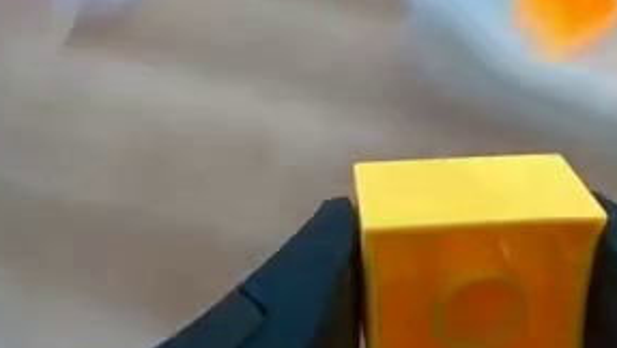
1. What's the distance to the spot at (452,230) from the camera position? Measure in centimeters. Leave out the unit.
8.3
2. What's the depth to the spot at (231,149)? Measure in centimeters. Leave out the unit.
28.0
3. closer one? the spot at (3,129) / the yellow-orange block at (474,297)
yellow-orange block at (474,297)
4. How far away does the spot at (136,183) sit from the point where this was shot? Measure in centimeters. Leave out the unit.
27.9
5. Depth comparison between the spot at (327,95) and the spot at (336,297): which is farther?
spot at (327,95)
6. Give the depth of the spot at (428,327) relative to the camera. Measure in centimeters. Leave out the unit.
8.9
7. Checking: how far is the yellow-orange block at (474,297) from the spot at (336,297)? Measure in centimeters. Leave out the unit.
1.9
